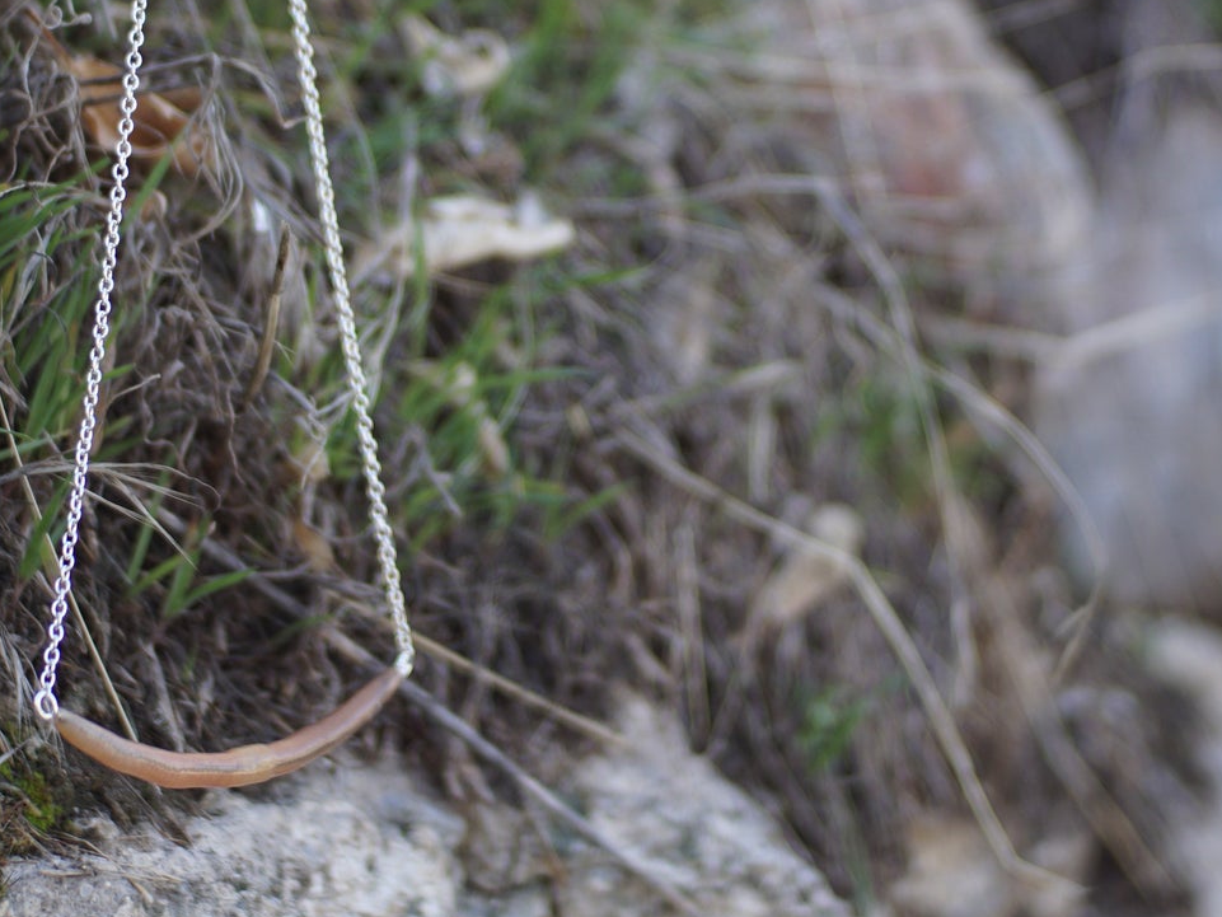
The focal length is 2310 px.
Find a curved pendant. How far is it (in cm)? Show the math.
Pixel: (233, 759)
Edge pixels: (79, 752), (380, 711)
Span in the image = sqrt((380 - 79)**2 + (752 - 711)**2) = 304 px
Actual span ~ 4.7 cm
Distance = focal length * actual span / span in the image = 2310 * 4.7 / 304 = 35.7 cm
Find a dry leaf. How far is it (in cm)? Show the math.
Pixel: (468, 237)
Edge pixels: (364, 256), (571, 224)
Span in the image = sqrt((571 - 364)**2 + (256 - 224)**2) = 209 px
Actual span ~ 3.9 cm
Distance = focal length * actual span / span in the image = 2310 * 3.9 / 209 = 43.1 cm
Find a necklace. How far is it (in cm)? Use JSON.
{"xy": [327, 204], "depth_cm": 38.9}
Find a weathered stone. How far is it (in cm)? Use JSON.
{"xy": [914, 101], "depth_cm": 52.9}
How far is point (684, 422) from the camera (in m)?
0.45
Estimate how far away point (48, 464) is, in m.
0.37
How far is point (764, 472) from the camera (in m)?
0.46
